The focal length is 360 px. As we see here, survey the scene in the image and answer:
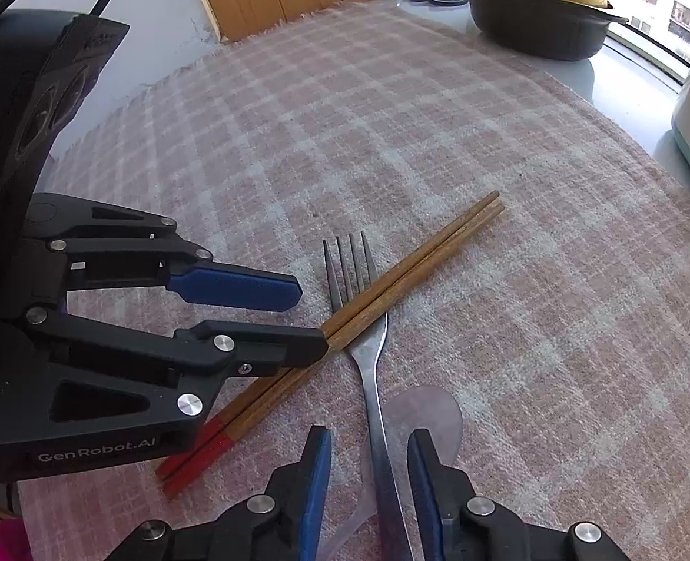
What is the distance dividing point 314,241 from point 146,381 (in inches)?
4.74

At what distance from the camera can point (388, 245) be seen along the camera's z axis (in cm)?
18.3

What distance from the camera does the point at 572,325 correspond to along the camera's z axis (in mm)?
142

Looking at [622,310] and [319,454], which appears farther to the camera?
[622,310]

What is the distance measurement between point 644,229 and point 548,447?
0.14m

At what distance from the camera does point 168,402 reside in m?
0.09

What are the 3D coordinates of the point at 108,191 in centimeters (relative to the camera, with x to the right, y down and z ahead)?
(-22.6, -9.5, 28.9)

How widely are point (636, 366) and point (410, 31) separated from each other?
388mm

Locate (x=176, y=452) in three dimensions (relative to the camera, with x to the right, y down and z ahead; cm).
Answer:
(-5.0, 4.7, 8.7)

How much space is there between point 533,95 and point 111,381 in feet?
1.04

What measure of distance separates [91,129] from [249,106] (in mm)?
328

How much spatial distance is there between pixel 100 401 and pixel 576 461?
169mm

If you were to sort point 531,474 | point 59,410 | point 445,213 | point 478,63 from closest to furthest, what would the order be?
point 59,410 < point 531,474 < point 445,213 < point 478,63

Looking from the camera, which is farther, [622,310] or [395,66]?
[395,66]

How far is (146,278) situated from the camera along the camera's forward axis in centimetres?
13.3

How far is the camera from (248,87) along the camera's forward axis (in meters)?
0.32

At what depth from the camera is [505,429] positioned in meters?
0.13

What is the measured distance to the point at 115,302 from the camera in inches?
8.19

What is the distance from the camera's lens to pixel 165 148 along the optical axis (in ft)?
0.97

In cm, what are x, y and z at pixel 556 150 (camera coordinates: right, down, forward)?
(13.7, -9.3, 20.2)

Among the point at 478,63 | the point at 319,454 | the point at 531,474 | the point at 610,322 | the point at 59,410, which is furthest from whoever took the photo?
the point at 478,63

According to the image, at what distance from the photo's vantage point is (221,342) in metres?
0.11

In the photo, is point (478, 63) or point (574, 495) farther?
point (478, 63)
